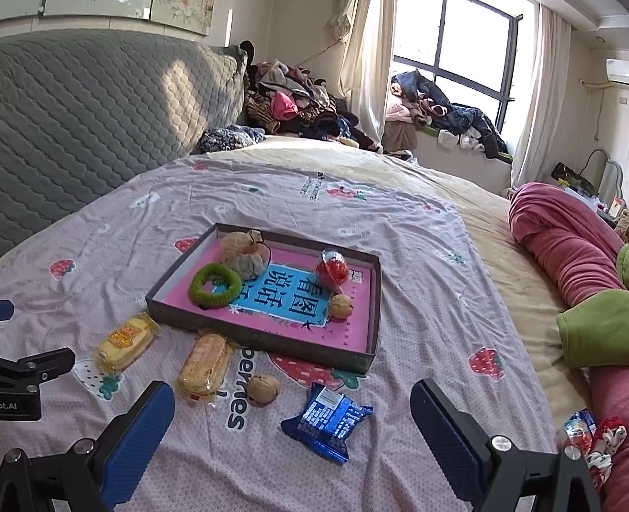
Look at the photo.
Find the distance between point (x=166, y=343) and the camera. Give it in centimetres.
~32 centimetres.
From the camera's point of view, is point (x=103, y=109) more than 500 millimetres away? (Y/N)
Y.
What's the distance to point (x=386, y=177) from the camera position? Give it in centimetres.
~116 centimetres.
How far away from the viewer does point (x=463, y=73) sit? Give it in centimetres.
~260 centimetres.
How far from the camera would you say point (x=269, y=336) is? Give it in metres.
~0.32 metres.
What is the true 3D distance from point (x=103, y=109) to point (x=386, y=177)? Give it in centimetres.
~107 centimetres.
